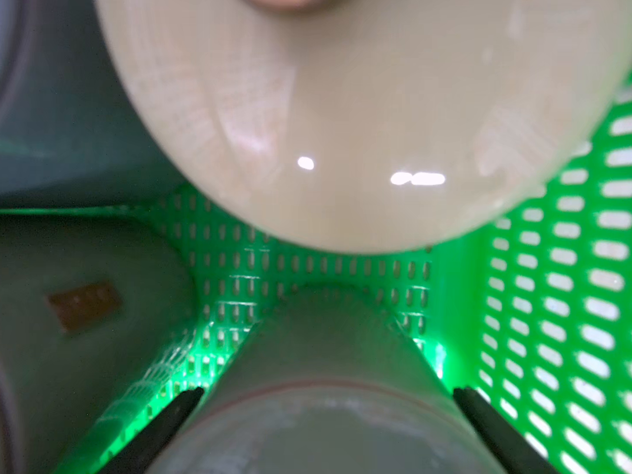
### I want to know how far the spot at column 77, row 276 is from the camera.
About 7.6 cm from the camera.

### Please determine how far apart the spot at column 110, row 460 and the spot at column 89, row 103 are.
Roughly 7.3 cm.

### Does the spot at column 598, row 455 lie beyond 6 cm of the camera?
Yes.

